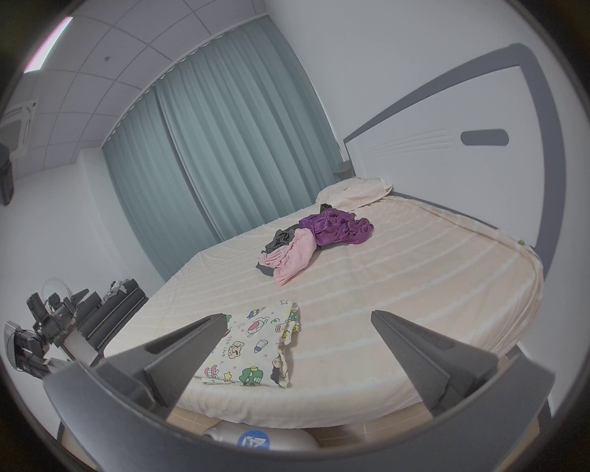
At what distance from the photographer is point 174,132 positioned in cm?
146.0

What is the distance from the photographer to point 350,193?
36.01 inches

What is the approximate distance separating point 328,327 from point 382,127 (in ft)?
3.01

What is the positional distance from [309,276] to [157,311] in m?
0.97

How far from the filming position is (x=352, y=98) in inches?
31.33

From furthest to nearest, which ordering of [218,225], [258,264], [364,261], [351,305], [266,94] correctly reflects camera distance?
[218,225] > [266,94] > [258,264] > [364,261] > [351,305]

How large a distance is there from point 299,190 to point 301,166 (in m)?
0.27

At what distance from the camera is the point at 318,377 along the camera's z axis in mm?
231

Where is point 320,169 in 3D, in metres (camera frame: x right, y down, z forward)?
(0.300, -0.762, 1.705)

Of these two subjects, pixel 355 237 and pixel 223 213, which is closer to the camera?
pixel 355 237

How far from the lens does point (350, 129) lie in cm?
107.6

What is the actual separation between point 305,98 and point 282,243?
5.474 feet

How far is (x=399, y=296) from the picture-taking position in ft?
1.01

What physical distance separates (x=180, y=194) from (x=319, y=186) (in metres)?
1.75

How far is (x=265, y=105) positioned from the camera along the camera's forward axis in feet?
4.59

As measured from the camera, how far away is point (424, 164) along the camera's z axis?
0.48 m

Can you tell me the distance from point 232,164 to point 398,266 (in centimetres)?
183.5

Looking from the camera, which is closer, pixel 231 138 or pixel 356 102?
pixel 356 102

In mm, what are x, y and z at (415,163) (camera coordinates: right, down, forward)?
(513, -313, 535)

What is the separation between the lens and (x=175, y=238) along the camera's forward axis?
6.457 feet

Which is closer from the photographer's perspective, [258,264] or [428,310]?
[428,310]

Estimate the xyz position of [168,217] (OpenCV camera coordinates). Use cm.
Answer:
(-175.1, -27.2, 185.5)

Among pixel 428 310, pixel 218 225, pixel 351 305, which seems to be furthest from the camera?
pixel 218 225
